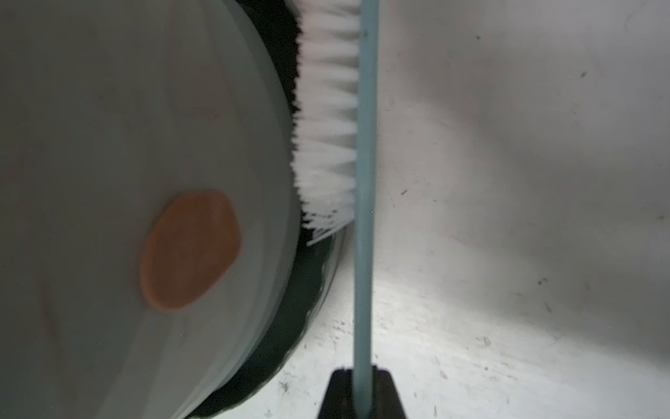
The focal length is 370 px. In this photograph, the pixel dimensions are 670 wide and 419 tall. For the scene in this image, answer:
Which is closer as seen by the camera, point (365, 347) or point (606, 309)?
point (365, 347)

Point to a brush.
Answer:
(366, 136)

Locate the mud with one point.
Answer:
(190,249)

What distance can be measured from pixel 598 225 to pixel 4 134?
0.159 m

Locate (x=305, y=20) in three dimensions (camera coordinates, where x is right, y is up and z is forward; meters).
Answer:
(-0.008, 0.046, 0.094)

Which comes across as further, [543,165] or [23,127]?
[543,165]

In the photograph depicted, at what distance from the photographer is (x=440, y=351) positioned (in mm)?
155

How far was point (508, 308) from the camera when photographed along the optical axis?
142mm

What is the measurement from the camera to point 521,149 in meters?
0.133

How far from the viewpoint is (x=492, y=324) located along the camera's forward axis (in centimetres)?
14.5

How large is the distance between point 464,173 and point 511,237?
28 millimetres

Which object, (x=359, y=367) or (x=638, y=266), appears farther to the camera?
(x=638, y=266)

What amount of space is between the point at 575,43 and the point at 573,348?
101 mm

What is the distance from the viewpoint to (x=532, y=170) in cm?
13.2

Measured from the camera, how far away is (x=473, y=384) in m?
0.151

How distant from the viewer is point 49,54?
6.5 cm

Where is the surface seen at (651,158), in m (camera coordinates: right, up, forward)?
(0.105, 0.016, 0.117)

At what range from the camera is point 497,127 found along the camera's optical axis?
0.136 meters
